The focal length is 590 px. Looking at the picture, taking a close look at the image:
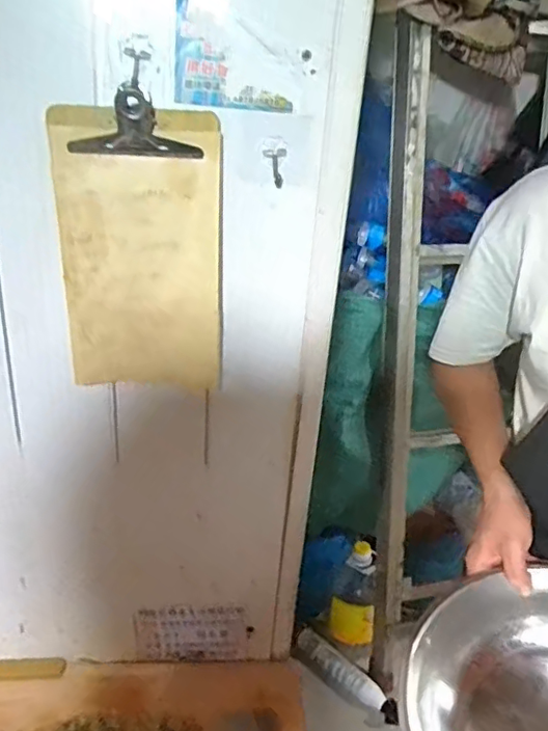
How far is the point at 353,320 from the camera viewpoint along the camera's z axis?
4.112 ft

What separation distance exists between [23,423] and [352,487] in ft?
2.899

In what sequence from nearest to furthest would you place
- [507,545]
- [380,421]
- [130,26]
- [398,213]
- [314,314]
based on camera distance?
[130,26] → [314,314] → [507,545] → [398,213] → [380,421]

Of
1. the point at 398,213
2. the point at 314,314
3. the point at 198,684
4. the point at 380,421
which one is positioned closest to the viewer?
the point at 314,314

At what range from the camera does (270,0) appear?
0.482m

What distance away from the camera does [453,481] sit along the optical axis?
5.156ft

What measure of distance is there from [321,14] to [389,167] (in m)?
0.743

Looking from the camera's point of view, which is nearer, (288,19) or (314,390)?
(288,19)

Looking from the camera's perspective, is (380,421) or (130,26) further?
(380,421)

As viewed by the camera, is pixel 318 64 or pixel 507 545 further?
pixel 507 545

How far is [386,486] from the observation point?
1.377 m

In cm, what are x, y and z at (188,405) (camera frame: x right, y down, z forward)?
(-9.1, 4.3, 62.5)

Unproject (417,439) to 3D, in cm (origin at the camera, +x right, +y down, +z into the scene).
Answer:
(33.1, 17.1, 134.8)

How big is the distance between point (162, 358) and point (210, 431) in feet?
0.336

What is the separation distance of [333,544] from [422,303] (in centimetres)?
72.2

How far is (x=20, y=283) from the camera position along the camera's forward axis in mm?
574

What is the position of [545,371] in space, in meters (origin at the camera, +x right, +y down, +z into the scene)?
(0.316, 0.007, 0.681)

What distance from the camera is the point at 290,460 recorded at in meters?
0.671

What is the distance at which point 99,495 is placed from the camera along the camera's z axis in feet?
2.273

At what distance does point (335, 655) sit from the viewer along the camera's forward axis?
1611mm

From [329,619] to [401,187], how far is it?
1146 millimetres

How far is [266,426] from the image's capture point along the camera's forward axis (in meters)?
0.650

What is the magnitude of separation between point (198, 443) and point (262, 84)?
36.9cm
